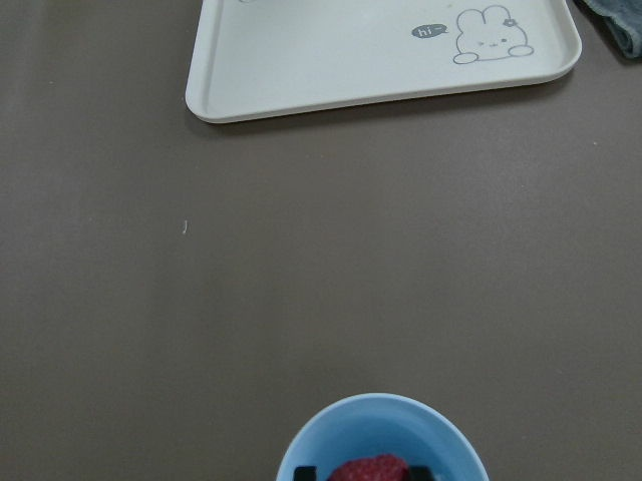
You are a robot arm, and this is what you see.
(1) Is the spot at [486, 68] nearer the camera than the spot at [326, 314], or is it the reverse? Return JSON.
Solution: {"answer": "spot at [326, 314]"}
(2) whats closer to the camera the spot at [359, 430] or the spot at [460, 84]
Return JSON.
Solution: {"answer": "spot at [359, 430]"}
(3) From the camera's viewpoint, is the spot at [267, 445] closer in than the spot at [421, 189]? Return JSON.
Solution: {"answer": true}
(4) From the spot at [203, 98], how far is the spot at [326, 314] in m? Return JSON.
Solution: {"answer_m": 0.219}
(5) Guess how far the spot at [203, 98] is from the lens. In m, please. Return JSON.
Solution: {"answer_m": 0.387}
